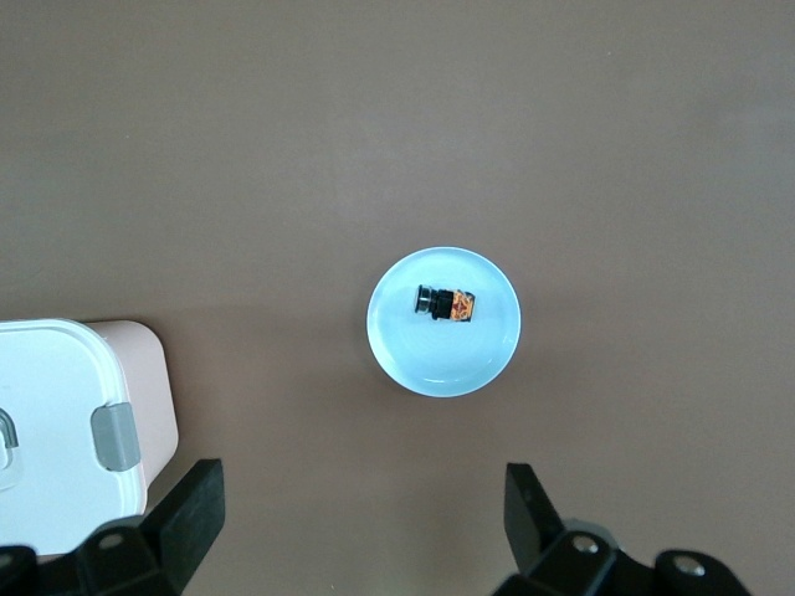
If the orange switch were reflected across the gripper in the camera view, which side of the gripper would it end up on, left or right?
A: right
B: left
B: left
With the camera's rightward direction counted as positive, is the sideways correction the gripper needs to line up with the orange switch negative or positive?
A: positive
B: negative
A: positive
